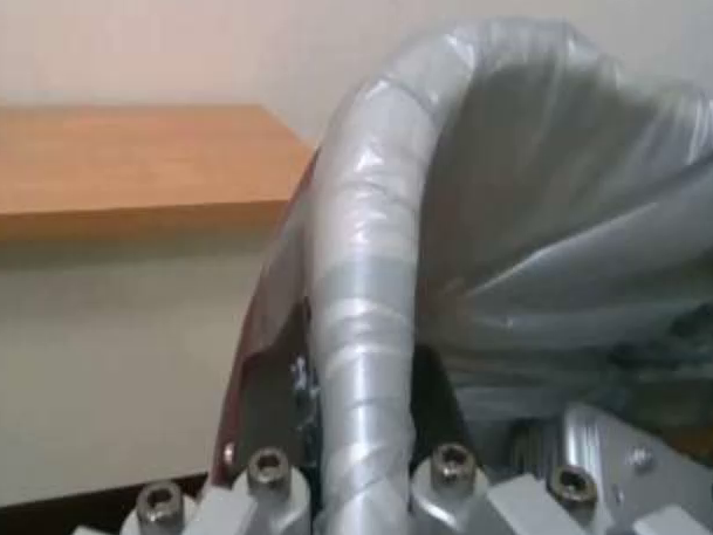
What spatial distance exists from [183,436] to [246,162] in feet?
0.532

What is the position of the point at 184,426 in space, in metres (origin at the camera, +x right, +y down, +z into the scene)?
(-0.126, 0.088, 0.406)

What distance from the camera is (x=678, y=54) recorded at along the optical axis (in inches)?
36.52

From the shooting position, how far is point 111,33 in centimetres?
60.8

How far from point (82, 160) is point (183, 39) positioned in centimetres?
26.5

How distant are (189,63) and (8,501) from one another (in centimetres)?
41.5

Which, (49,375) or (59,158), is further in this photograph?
(59,158)

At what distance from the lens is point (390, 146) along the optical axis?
0.388ft

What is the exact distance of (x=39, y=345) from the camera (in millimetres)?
349

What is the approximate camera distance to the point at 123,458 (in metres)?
0.393

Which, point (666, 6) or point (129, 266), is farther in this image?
point (666, 6)

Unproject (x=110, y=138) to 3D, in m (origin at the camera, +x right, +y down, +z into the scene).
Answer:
(-0.217, -0.085, 0.485)

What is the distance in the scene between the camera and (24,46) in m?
0.577

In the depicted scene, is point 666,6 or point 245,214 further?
point 666,6

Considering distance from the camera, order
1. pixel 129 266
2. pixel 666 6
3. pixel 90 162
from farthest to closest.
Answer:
pixel 666 6
pixel 90 162
pixel 129 266

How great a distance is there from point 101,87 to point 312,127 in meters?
0.256

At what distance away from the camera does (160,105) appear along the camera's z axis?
644 mm

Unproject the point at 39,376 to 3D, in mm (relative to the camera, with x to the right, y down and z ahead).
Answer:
(-210, 54, 355)

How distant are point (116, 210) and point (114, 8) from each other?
35.0 centimetres

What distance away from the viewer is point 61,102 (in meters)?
0.604

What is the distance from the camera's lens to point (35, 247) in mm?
331

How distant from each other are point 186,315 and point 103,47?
34.8 centimetres

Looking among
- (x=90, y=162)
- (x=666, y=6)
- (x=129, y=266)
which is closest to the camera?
(x=129, y=266)
